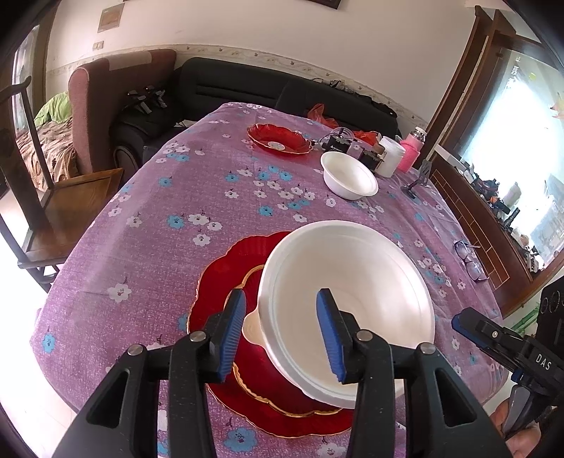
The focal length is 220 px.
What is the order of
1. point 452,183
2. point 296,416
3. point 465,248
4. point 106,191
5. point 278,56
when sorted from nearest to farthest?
point 296,416
point 465,248
point 106,191
point 452,183
point 278,56

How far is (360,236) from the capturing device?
18.5 cm

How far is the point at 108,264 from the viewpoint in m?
0.179

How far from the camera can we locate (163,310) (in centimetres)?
17.6

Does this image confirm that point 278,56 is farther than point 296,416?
Yes

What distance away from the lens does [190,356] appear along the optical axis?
64 mm

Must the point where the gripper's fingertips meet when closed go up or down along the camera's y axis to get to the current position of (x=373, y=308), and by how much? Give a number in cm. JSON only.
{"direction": "down", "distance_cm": 3.0}

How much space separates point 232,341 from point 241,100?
1.656 metres

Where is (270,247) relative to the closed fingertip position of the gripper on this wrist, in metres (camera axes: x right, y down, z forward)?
(-0.011, -0.024, 0.096)

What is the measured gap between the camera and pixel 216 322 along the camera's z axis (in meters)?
0.085

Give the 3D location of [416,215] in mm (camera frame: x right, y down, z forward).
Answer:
(343, -55, 472)

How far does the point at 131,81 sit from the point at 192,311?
1.505 meters

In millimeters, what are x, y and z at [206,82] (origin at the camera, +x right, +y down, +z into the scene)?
(-560, -1155, 1239)

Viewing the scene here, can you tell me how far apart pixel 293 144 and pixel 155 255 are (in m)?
0.434

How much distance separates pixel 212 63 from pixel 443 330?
76.06 inches

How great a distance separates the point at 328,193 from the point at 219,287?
30.0 cm

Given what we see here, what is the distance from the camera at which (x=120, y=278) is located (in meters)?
0.176

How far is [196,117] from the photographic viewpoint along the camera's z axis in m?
1.347

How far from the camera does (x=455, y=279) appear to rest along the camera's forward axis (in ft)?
1.199

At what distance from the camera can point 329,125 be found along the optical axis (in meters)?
1.183

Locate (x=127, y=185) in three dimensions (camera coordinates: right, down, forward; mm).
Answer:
(-241, -80, 269)

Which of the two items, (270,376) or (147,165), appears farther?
(147,165)

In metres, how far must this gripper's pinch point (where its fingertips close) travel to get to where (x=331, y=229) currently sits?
0.076

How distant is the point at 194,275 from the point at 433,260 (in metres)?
0.448

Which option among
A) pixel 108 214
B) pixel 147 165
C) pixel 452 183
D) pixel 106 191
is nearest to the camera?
pixel 108 214

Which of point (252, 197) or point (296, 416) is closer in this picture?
point (296, 416)

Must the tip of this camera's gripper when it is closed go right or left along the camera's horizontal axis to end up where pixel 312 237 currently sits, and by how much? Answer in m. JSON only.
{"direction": "right", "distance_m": 0.025}
